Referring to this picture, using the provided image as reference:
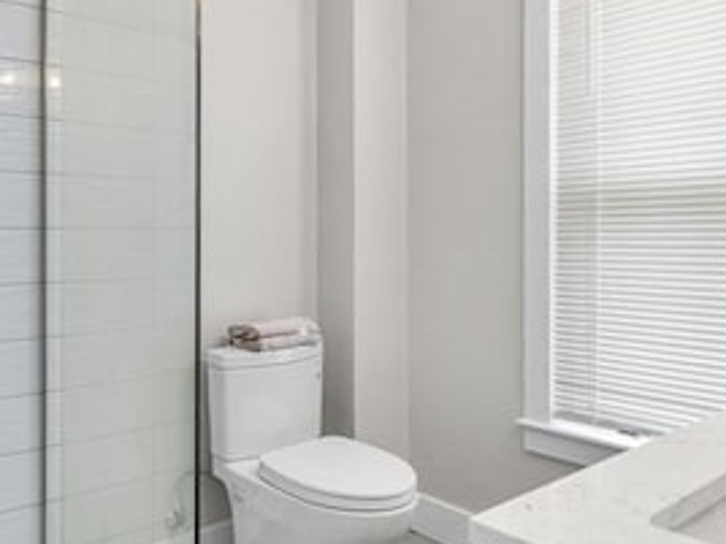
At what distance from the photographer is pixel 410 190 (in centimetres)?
264

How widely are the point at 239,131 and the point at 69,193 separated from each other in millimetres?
712

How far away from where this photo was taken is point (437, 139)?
255 centimetres

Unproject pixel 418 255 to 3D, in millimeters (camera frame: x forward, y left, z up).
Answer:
(2624, -197, 59)

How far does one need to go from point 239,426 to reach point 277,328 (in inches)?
12.5

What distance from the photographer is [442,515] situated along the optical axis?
8.28 feet

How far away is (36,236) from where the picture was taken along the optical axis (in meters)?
1.94

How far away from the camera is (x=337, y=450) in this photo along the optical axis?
209 cm

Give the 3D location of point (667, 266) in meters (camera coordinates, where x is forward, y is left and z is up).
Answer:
(2.03, -0.84, 0.02)

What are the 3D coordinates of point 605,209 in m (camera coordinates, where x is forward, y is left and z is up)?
(2.15, -0.71, 0.18)

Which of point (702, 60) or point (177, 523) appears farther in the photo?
point (702, 60)

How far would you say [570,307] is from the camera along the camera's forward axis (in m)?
2.25

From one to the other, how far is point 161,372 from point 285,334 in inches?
30.5

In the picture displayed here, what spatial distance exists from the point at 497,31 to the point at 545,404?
1208 mm

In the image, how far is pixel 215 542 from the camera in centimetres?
237

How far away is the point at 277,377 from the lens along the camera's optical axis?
2.23 meters

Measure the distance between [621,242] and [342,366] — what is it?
998 mm

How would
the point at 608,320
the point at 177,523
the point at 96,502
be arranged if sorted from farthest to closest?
the point at 608,320
the point at 96,502
the point at 177,523

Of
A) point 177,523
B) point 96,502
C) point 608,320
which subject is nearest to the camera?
point 177,523

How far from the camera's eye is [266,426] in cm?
221

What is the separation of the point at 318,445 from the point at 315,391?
0.76 ft

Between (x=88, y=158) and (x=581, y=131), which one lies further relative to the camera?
(x=581, y=131)

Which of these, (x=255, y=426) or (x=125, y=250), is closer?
(x=125, y=250)
